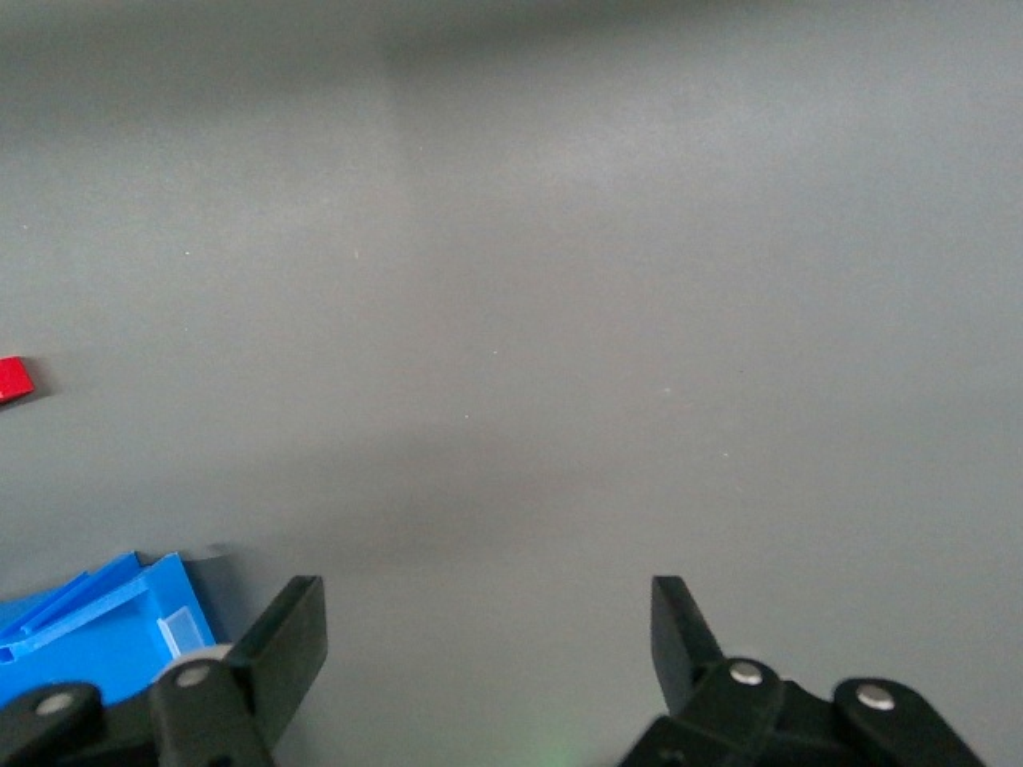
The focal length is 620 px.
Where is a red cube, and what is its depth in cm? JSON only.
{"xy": [11, 377], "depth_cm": 57.2}
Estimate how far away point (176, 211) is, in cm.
54.9
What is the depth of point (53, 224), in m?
0.554
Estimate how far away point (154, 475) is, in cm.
60.7
